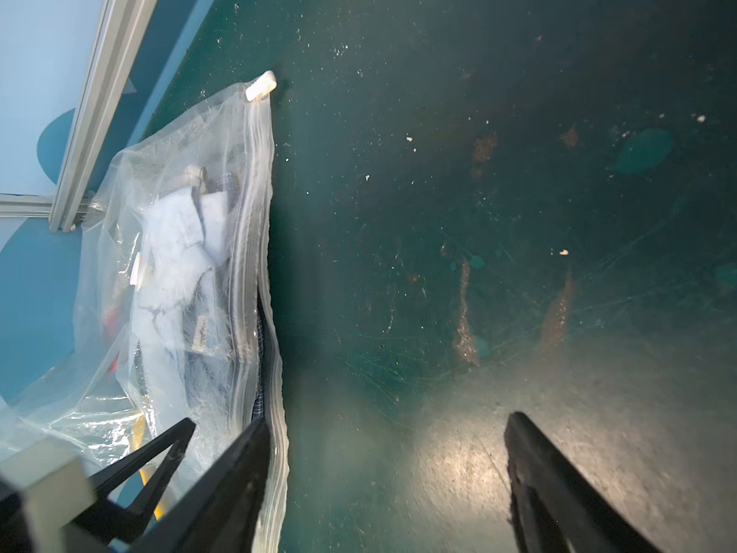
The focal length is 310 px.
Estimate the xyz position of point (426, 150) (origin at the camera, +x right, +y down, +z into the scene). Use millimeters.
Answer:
(36, -73, 190)

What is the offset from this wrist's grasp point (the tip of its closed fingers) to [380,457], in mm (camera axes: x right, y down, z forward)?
(2, 76, 137)

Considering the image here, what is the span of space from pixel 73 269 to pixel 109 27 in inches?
23.35

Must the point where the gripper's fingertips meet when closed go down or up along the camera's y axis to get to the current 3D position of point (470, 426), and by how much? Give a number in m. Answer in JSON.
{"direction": "down", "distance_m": 0.034}

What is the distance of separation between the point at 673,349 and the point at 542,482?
99 millimetres

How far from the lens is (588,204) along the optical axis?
0.462ft

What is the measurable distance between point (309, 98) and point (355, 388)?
0.724 feet

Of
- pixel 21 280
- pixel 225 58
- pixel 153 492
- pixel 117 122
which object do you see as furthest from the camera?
pixel 21 280

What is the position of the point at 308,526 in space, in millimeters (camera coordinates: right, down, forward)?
(-55, 217, 294)

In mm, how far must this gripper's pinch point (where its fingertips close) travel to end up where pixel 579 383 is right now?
109

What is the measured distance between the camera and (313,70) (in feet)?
0.810

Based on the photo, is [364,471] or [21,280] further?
[21,280]

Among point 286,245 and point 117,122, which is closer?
point 286,245

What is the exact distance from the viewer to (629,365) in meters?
0.136

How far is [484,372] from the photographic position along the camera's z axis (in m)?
0.178

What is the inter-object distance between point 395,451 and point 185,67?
1.588 feet

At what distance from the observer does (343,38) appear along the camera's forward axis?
0.226 meters

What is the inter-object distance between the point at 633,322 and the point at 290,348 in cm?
24.9

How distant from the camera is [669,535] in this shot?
132 mm

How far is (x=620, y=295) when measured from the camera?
0.446 ft

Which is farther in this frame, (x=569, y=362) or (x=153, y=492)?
(x=153, y=492)

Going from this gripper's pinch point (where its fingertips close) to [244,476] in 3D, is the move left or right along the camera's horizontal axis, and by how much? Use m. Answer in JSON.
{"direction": "left", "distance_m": 0.038}

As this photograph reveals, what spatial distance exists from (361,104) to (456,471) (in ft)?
0.777

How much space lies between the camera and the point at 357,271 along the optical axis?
0.233 meters

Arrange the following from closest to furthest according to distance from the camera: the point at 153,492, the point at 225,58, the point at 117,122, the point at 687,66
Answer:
the point at 687,66
the point at 153,492
the point at 225,58
the point at 117,122

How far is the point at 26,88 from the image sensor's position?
430mm

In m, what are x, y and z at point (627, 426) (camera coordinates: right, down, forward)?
(0.117, 0.063, 0.138)
